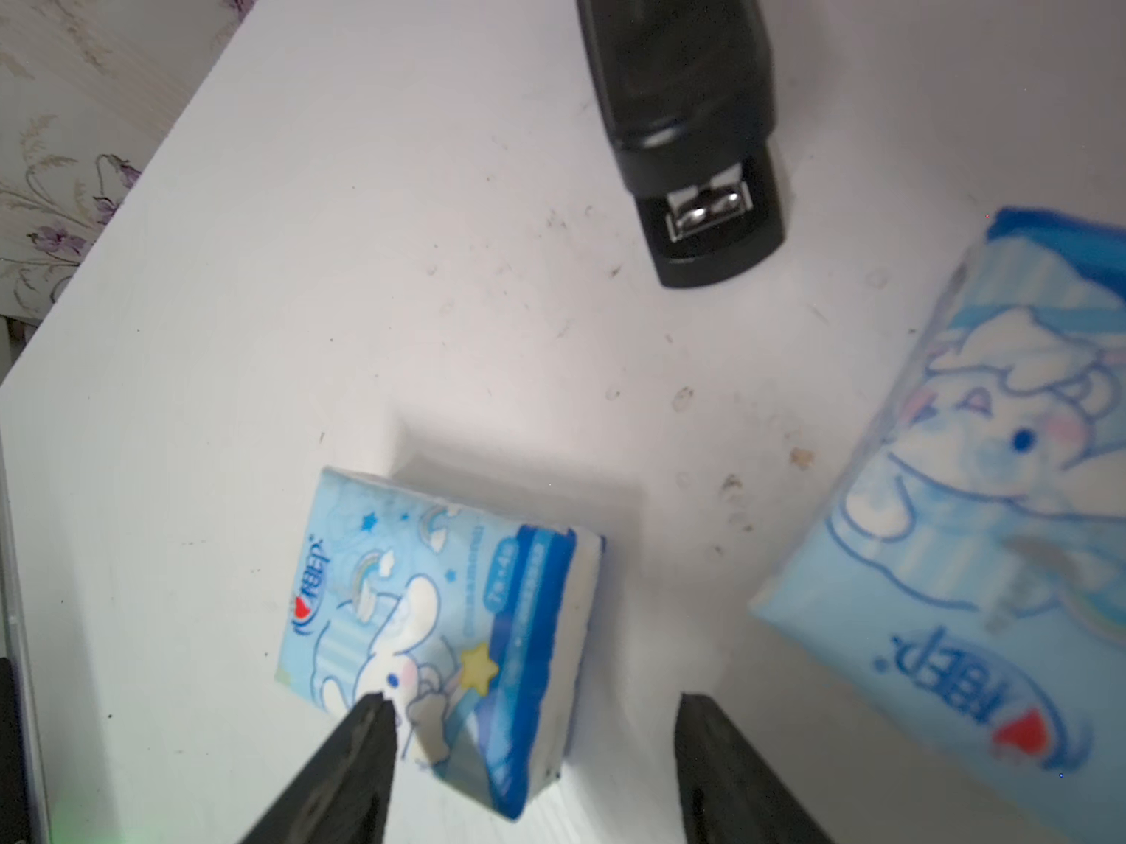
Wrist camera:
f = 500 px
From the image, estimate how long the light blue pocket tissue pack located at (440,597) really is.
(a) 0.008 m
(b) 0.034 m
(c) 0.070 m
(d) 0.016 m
(c)
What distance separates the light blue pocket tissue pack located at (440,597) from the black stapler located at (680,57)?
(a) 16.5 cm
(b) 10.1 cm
(b)
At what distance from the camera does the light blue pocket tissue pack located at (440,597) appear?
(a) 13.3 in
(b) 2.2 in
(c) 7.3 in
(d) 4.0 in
(d)
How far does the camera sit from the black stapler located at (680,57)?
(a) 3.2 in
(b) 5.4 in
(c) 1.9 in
(a)
